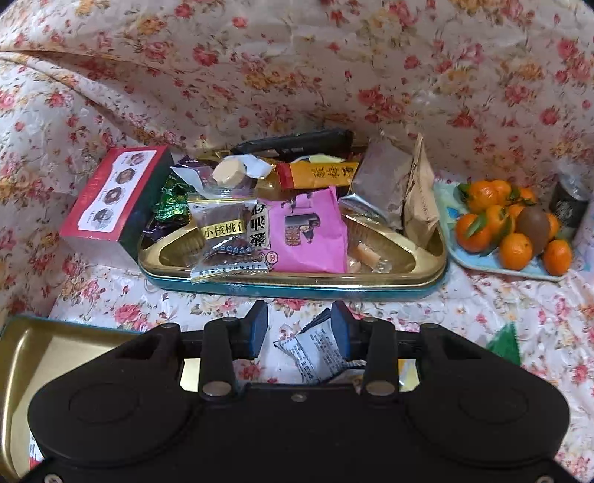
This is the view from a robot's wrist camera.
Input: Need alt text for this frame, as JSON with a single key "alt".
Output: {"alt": "A black gripper in front of a gold tray of wrapped snacks, with a red box and a plate of orange fruit on either side"}
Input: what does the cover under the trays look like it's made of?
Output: printed fabric or thin plastic
Input: Estimate depth: the spot at (387, 408).
Output: roughly 2.1 in
Input: What's the distance from my viewpoint to the white printed packet at (316, 353)?
Output: roughly 7.4 in
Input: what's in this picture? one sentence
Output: A black two-jawed gripper faces a gold tray of packaged snacks on a flowery cover, with a red box to the left and a plate of orange fruit to the right.
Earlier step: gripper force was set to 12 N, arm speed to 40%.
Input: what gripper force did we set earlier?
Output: 12 N
